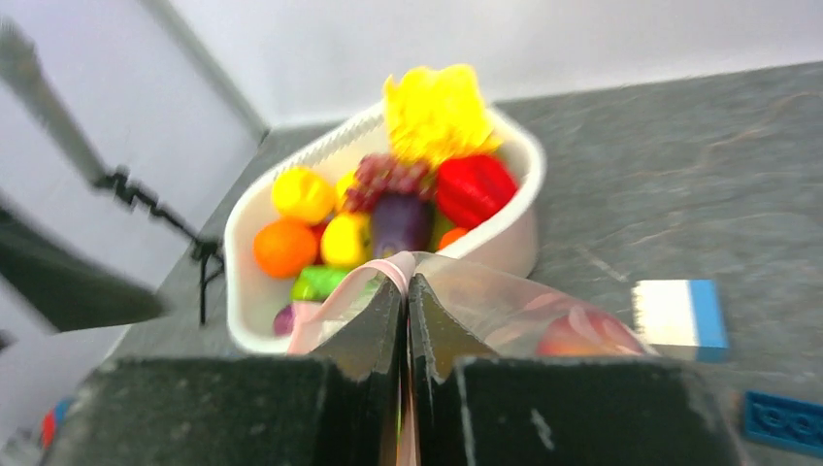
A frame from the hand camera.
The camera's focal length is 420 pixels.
Splitting the photo into two halves along a vertical line through the gripper, is the orange near <283, 247> missing from the right or left part?
right
Suppose the orange near <283, 247> was the goal and the gripper had been traveling to the left as the camera sees it. Has it overshot or stopped short?
stopped short
